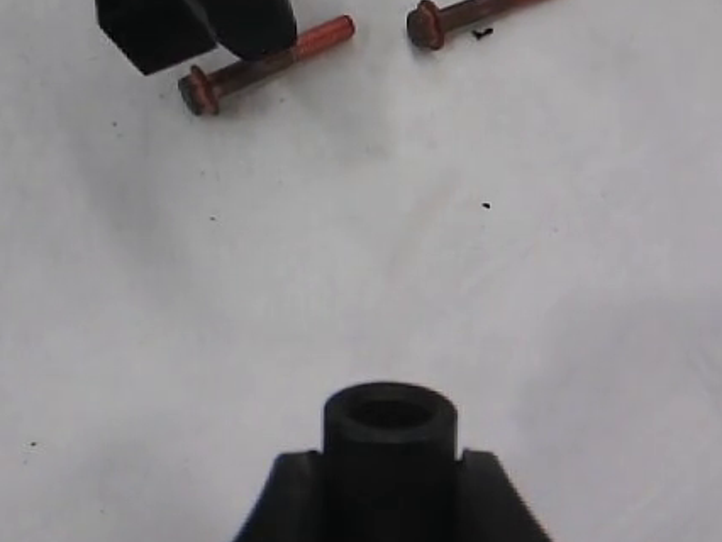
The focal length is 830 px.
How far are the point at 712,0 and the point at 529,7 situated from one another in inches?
3.49

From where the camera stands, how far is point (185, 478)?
1.095 feet

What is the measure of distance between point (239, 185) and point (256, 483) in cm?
12.1

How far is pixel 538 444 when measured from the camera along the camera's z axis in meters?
0.358

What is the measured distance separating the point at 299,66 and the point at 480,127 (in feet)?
0.269

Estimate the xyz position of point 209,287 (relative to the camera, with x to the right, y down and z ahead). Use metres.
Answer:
(-0.061, 0.006, 0.337)

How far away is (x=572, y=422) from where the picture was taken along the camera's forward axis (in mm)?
361

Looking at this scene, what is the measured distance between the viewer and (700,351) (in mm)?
372

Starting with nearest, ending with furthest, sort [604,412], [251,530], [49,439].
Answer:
[251,530] < [49,439] < [604,412]

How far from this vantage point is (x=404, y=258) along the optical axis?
351 millimetres

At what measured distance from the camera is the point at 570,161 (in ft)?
1.198

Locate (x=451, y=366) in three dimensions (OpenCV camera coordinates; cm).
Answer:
(3.9, 4.1, 35.3)

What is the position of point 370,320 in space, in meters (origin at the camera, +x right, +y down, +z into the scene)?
(0.004, 0.021, 0.348)

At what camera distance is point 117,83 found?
13.16 inches

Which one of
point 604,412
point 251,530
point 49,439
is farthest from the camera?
point 604,412

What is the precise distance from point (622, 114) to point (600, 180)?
0.032m

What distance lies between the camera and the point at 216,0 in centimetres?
22.9

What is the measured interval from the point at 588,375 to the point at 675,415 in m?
0.044

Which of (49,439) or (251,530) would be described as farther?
(49,439)

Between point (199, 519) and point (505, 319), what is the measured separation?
0.493ft

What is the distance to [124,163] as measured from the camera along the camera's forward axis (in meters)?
0.334

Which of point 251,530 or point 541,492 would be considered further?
point 541,492

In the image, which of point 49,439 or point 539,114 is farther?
point 539,114
